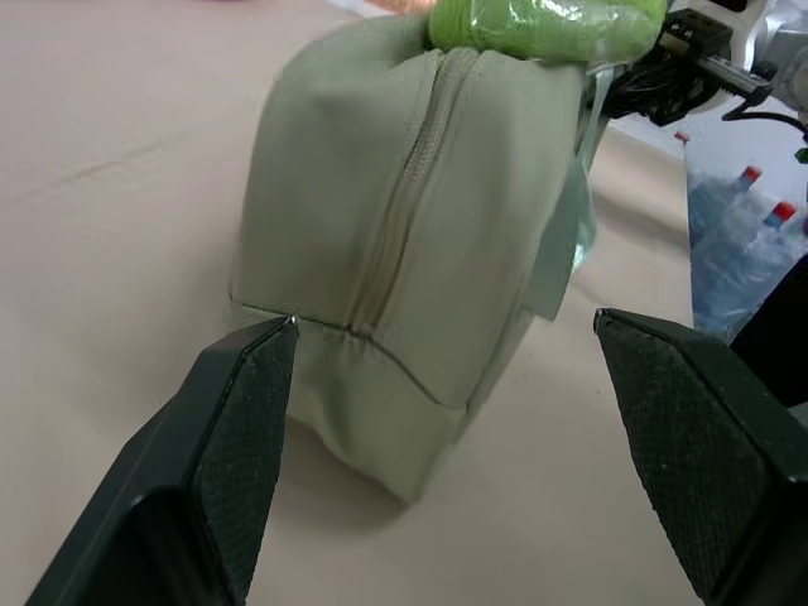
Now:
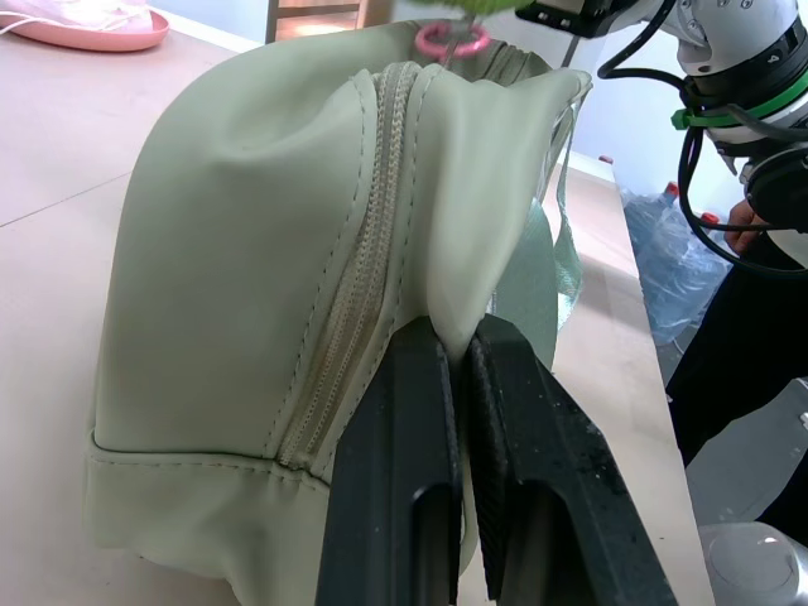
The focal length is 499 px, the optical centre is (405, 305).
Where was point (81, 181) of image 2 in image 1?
[190, 114]
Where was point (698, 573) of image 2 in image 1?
hidden
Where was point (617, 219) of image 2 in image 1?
[680, 195]
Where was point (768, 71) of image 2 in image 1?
out of view
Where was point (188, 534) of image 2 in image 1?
hidden
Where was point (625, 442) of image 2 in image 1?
hidden
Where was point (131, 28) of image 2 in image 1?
out of view
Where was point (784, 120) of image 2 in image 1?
out of view
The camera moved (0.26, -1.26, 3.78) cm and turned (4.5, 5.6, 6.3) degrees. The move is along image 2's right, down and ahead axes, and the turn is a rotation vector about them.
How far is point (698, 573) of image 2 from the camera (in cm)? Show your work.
Same point in image 1: hidden, so can't triangulate
Depth ≈ 21.1 cm
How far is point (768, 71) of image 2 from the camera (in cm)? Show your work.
Same point in image 1: out of view, so can't triangulate
Depth ≈ 26.9 cm
